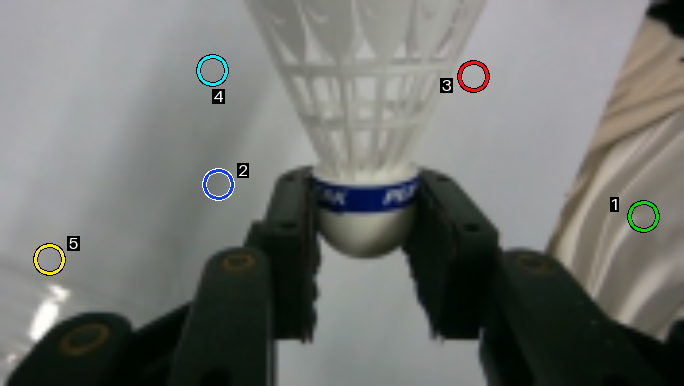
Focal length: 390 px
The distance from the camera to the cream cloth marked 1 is 29.0 centimeters.
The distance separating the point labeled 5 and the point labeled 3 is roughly 27.6 centimeters.
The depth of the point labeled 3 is 25.0 centimeters.
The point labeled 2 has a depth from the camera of 22.7 centimeters.
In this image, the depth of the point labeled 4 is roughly 22.6 centimeters.
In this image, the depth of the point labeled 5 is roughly 21.4 centimeters.
